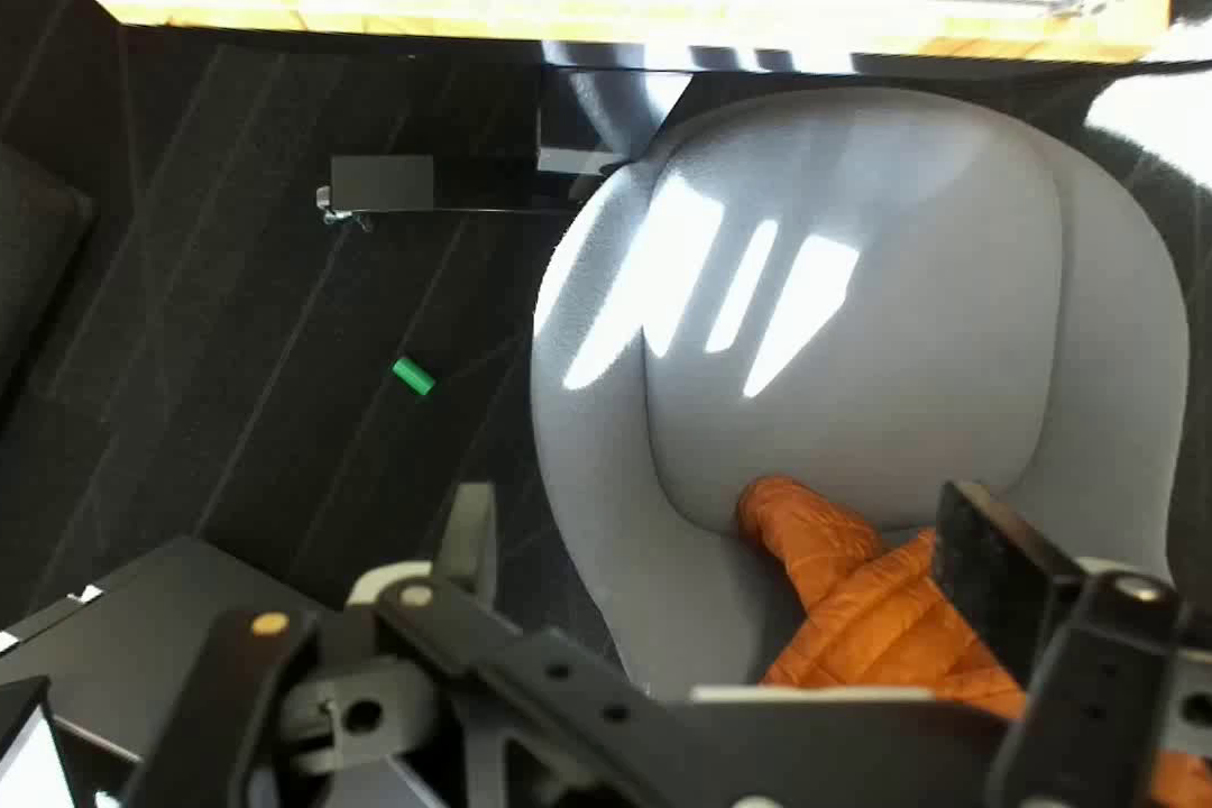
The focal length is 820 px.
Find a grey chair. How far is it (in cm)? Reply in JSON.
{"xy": [885, 292], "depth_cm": 86.7}
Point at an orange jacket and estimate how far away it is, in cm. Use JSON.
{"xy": [874, 596], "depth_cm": 69.9}
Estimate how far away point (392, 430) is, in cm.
121.5
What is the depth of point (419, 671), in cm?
10.9
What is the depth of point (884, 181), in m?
0.857
